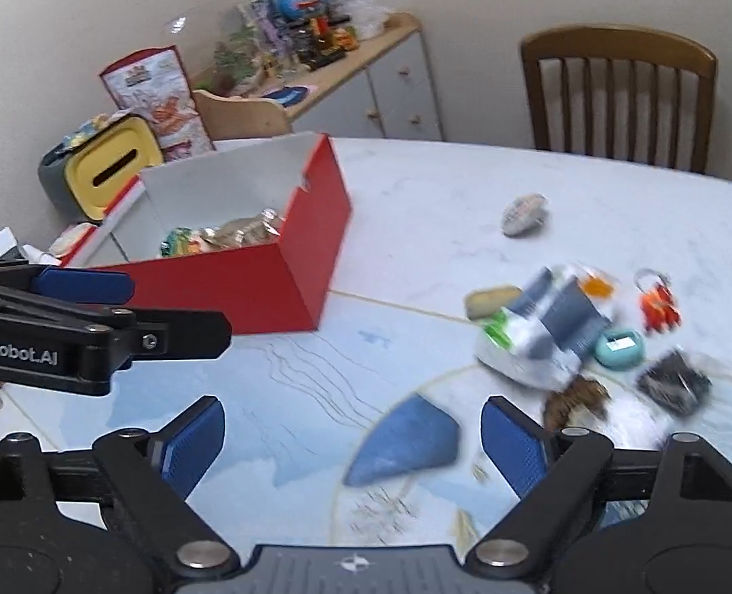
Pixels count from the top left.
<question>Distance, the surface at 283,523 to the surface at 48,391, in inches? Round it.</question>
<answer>14 inches</answer>
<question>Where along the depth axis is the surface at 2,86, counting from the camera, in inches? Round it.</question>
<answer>27 inches</answer>
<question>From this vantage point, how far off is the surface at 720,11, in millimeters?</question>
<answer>797 millimeters</answer>
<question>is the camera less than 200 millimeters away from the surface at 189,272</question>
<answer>No</answer>
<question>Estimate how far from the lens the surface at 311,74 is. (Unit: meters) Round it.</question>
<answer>1.05 meters</answer>
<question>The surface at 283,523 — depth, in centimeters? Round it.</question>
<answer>34 centimeters</answer>
